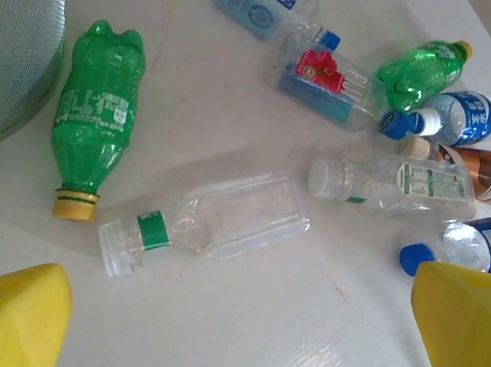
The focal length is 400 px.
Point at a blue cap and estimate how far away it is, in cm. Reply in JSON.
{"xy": [417, 253], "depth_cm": 38.0}
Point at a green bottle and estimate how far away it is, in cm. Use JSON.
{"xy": [98, 98], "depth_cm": 29.7}
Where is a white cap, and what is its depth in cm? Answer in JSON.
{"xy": [415, 147], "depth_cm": 42.8}
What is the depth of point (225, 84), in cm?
40.9
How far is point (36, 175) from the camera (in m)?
0.319
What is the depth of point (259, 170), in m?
0.387
